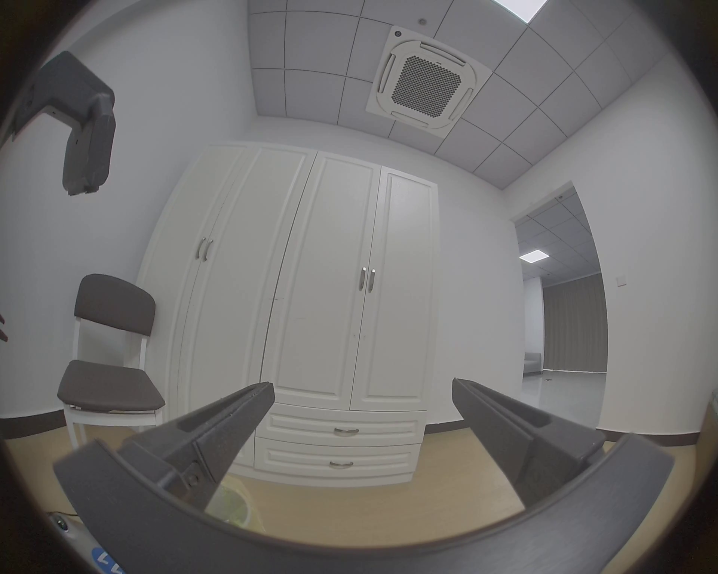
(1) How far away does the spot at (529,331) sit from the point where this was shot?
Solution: 462.2 cm
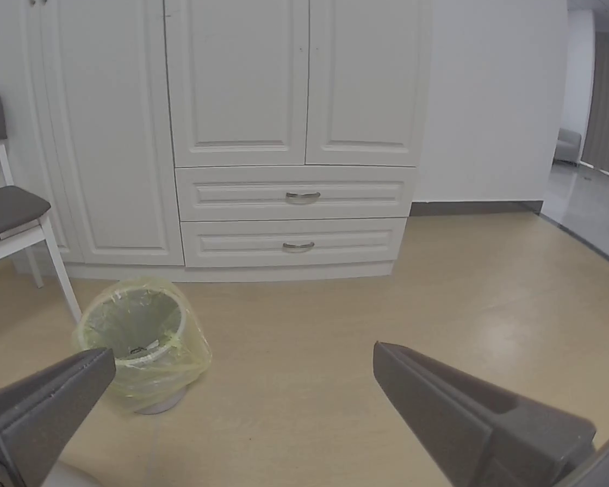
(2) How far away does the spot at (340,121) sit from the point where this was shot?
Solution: 80.6 cm
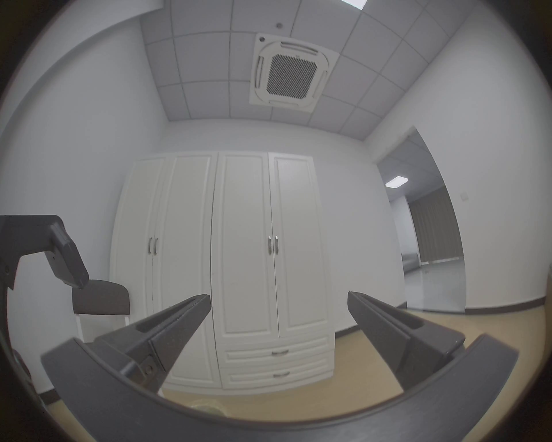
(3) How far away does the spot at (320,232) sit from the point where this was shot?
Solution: 105.6 cm
